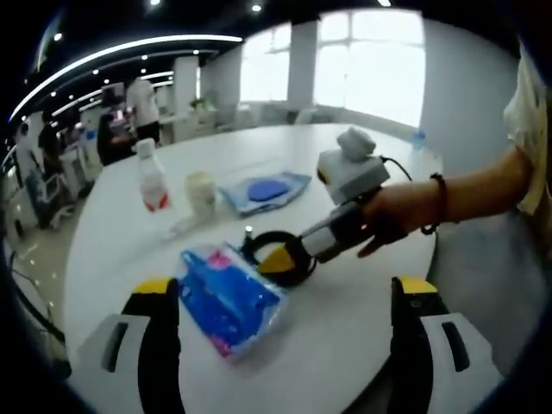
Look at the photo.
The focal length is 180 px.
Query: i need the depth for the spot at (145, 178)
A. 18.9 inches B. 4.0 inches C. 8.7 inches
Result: C
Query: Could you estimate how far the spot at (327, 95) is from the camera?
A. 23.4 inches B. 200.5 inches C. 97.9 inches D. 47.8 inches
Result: C
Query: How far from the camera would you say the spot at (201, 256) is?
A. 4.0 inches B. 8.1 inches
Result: B
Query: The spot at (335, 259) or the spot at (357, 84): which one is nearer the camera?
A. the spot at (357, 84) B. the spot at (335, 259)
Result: B
